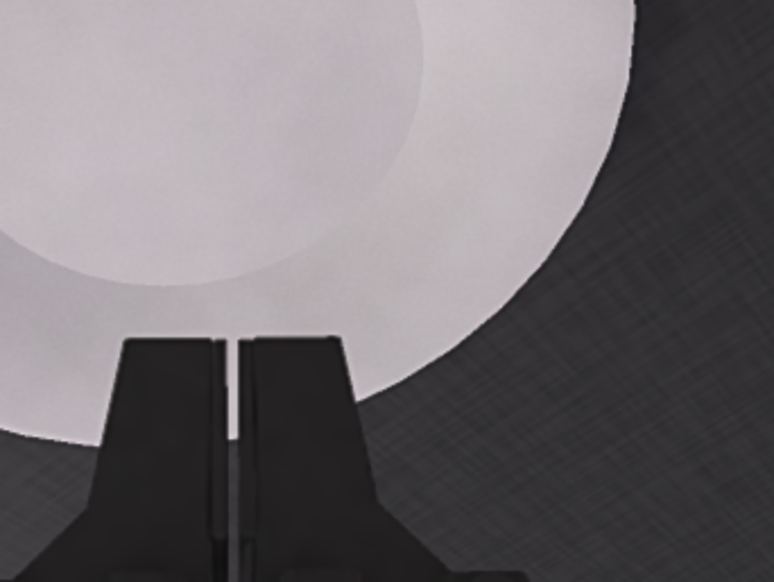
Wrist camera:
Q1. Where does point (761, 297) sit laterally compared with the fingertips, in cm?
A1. 15 centimetres to the right.

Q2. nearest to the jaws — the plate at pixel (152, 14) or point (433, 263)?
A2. The plate.

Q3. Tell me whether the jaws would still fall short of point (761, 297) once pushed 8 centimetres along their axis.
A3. Yes.

